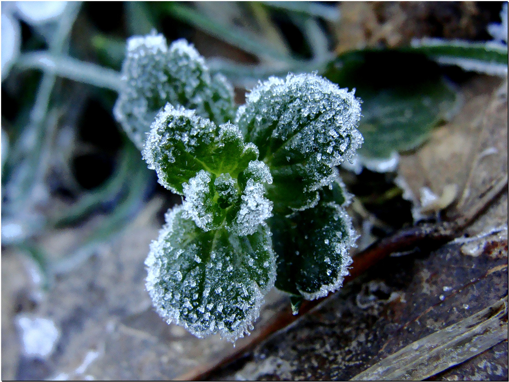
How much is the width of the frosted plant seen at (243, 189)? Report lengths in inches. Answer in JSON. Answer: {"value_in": 0.5}
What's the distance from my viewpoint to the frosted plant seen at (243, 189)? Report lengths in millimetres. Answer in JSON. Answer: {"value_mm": 37}
